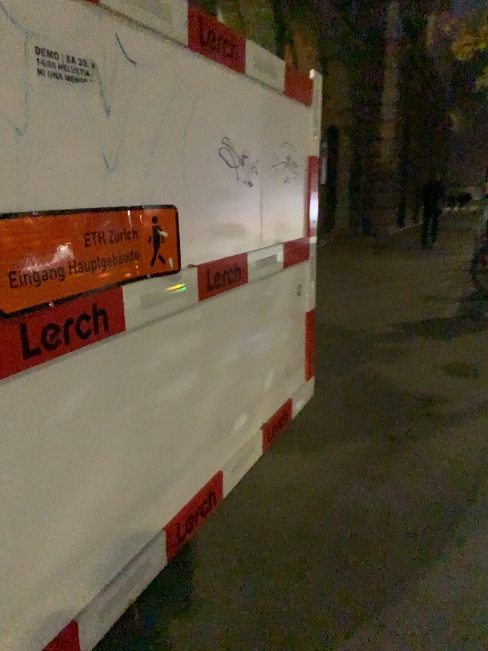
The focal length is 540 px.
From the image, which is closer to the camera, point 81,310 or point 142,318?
point 81,310

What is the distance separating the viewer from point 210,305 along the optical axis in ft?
7.79

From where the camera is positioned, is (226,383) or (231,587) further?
(226,383)

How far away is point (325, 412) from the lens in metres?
3.58

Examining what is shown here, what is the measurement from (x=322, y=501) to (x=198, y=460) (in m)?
0.66

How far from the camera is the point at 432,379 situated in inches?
163

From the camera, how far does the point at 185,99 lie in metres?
2.01

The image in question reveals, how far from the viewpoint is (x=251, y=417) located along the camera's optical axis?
2887 millimetres

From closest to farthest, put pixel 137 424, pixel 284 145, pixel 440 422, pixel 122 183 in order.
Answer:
pixel 122 183 < pixel 137 424 < pixel 284 145 < pixel 440 422

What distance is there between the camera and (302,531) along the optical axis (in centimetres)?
232

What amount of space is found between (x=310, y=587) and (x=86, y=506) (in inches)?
35.3

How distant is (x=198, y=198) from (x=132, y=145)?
0.49 m

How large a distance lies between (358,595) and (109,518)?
0.94m

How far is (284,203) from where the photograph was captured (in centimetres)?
313

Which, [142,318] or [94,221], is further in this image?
[142,318]

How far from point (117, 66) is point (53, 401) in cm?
102

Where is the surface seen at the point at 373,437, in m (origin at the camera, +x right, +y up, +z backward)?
(0.78, -0.71, -3.20)

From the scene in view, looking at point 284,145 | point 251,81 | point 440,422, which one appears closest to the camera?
point 251,81

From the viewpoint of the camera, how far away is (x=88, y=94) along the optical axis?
1.52 meters

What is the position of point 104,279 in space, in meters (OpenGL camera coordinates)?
(-0.41, 0.11, -1.59)

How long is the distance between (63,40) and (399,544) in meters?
2.17

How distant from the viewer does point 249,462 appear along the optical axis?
2818 mm

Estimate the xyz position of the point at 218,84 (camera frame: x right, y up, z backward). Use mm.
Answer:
(-102, 982, -2254)
